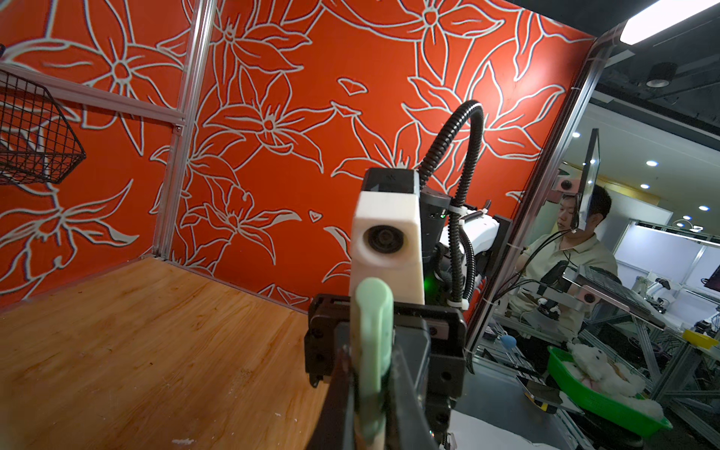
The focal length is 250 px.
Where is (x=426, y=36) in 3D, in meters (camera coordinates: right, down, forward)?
(0.162, -0.441, 0.655)

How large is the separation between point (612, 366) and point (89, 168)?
6.164ft

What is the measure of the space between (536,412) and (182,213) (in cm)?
116.5

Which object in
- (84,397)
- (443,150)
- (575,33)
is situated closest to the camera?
(443,150)

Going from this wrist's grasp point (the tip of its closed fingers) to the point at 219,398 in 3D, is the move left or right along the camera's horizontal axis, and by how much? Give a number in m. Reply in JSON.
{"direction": "left", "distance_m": 0.252}

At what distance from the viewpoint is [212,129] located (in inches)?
29.24

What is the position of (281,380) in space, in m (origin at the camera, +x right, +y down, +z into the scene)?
(-0.169, 0.310, 0.512)

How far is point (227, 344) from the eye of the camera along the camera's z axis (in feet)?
1.799

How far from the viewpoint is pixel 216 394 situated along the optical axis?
1.455 ft

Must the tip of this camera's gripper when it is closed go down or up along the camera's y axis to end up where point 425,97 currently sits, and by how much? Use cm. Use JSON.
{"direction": "up", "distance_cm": 35.5}

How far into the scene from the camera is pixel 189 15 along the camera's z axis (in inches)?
24.91

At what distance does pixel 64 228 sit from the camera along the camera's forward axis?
0.526 meters

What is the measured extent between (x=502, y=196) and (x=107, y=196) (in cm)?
100.9

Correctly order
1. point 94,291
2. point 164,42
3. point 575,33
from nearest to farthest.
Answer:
1. point 94,291
2. point 164,42
3. point 575,33

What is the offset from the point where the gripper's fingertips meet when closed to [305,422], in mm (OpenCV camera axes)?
(-105, 294, 358)

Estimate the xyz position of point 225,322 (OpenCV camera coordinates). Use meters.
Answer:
(-0.332, 0.235, 0.603)

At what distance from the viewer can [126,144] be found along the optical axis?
0.599 metres

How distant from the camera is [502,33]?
64.2cm

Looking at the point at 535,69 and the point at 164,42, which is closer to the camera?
the point at 164,42

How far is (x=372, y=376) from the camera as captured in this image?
7.2cm

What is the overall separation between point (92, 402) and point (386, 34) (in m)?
0.890

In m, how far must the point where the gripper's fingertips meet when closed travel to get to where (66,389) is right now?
0.560

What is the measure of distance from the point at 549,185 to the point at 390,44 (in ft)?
1.815

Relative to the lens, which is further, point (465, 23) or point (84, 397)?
point (465, 23)

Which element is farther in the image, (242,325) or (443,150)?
(242,325)

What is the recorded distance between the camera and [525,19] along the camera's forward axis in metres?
0.633

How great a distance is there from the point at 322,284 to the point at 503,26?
0.834 meters
